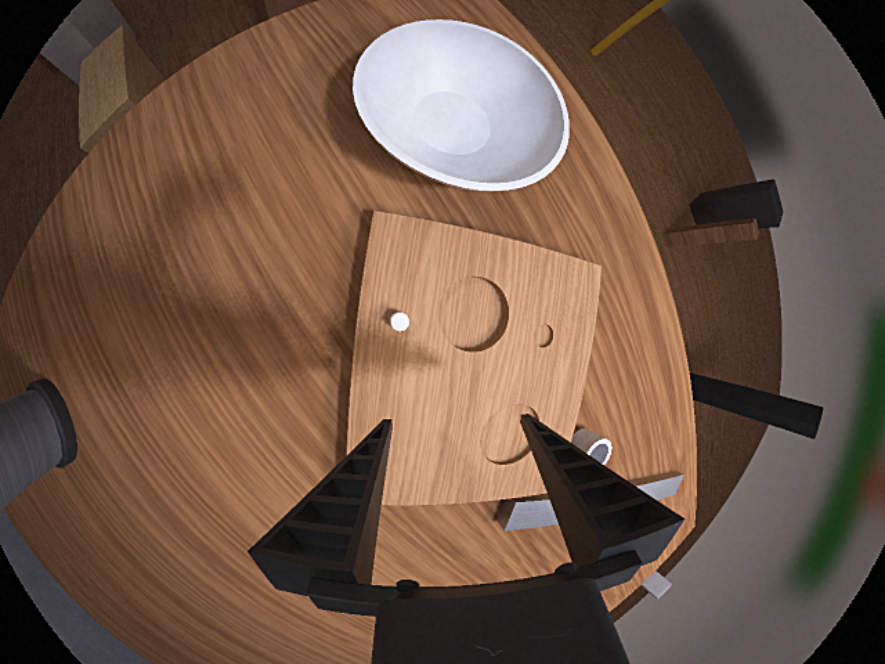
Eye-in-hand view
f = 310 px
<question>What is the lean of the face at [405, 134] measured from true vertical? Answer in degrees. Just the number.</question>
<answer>51</answer>
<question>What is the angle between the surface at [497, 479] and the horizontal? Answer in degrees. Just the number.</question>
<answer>0</answer>
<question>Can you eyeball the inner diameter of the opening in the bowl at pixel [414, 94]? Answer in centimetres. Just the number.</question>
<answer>14</answer>
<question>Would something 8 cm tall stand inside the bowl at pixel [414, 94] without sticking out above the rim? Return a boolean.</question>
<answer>false</answer>
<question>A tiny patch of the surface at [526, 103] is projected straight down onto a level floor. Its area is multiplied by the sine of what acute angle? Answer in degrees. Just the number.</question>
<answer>44</answer>
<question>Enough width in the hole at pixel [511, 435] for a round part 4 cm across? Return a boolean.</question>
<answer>true</answer>
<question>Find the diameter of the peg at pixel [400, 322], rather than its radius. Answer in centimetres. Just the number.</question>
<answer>1</answer>
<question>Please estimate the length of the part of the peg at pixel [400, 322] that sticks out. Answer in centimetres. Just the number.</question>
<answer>1</answer>
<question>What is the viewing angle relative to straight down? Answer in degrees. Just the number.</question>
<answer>16</answer>
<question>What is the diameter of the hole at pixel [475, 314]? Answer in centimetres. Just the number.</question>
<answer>5</answer>
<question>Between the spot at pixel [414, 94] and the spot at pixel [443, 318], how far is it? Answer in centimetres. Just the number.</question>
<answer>16</answer>
